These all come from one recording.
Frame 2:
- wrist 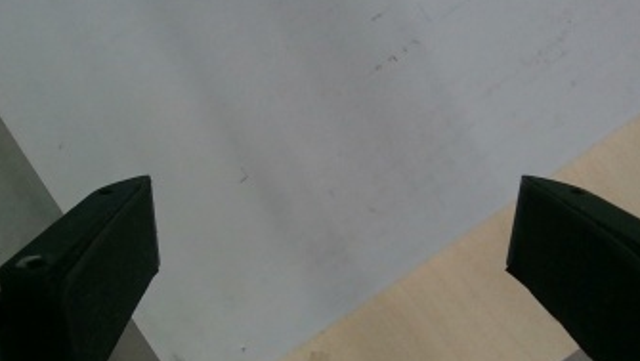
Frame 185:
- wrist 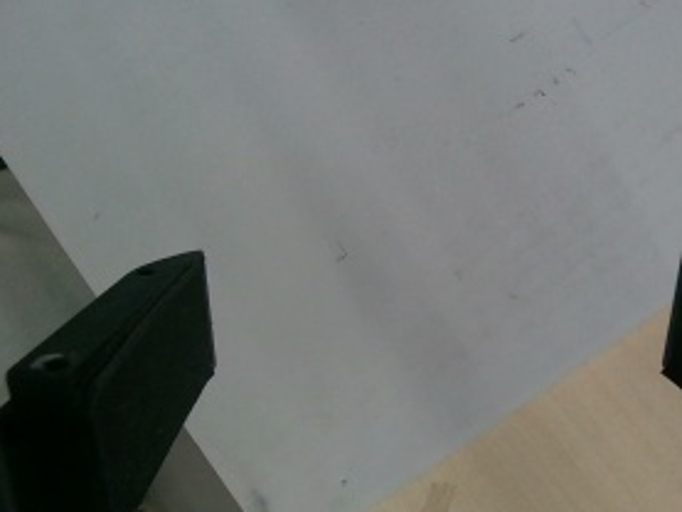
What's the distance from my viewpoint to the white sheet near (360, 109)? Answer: 23.8 cm.
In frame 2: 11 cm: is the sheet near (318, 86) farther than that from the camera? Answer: Yes.
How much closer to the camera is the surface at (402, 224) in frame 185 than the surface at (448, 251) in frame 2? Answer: 4.0 cm.
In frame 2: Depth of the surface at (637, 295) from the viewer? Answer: 6.6 cm.
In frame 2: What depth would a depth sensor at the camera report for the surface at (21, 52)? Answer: 22.9 cm.
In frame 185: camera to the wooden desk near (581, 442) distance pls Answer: 25.6 cm.
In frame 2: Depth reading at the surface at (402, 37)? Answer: 25.7 cm.
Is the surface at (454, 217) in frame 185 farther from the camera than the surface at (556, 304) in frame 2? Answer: Yes.
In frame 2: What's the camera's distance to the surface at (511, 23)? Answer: 26.6 cm.
